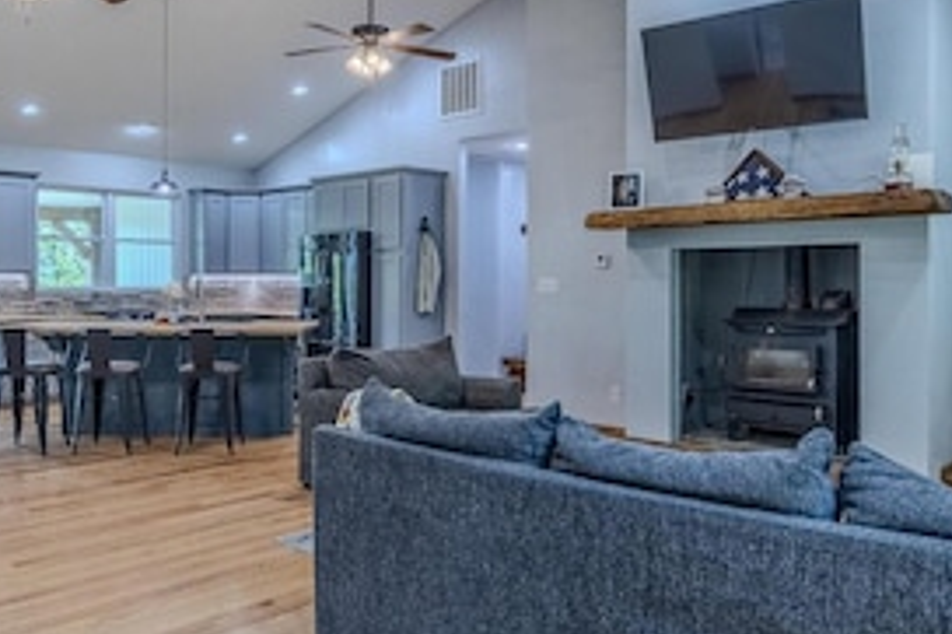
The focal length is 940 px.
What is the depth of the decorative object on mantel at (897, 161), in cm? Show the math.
Endpoints: (899, 123), (899, 190)
Physical size ≈ 34.9 cm
Size in the image = 190 - 123 = 67 px
Distance from the camera = focal length × physical size / size in the image = 940 × 34.9 / 67 = 489.6 cm
